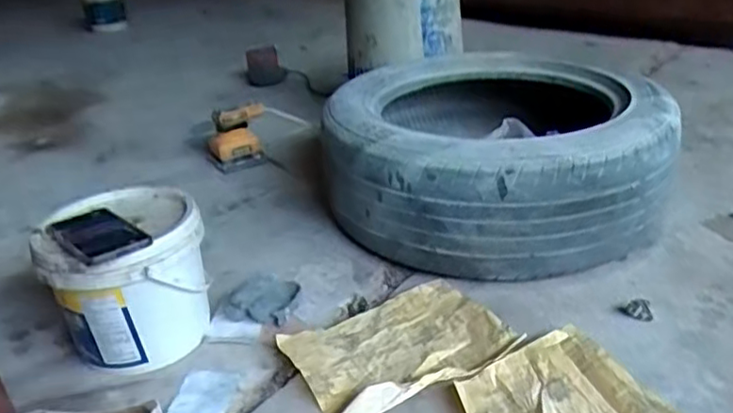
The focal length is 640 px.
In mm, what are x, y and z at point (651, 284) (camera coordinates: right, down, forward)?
(396, 108, 882)

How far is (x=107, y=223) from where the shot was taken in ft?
2.543

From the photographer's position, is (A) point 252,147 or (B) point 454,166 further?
(A) point 252,147

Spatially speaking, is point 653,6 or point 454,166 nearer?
point 454,166

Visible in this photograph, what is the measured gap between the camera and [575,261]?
2.962 feet

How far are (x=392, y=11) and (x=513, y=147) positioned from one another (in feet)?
1.884

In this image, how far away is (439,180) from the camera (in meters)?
0.843

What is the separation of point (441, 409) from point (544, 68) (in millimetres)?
724

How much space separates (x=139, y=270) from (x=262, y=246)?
34.9 centimetres

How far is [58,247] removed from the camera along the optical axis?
2.484ft

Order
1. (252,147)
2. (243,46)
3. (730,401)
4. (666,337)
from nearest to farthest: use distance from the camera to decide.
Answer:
(730,401)
(666,337)
(252,147)
(243,46)

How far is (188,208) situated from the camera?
2.614 feet

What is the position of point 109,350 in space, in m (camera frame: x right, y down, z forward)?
(-0.321, 0.180, 0.795)

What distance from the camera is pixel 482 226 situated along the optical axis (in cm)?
85.5

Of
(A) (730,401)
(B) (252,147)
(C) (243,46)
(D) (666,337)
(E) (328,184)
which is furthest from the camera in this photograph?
(C) (243,46)

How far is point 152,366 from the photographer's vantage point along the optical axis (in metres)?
0.814

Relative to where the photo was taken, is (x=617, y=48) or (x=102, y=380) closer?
(x=102, y=380)

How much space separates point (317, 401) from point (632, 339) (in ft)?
1.329

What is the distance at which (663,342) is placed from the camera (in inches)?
31.25

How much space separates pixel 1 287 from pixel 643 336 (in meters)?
0.981

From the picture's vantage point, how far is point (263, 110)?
1335mm

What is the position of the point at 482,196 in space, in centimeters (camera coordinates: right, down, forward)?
(15.4, -1.3, 84.2)

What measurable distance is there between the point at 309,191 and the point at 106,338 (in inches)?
19.77
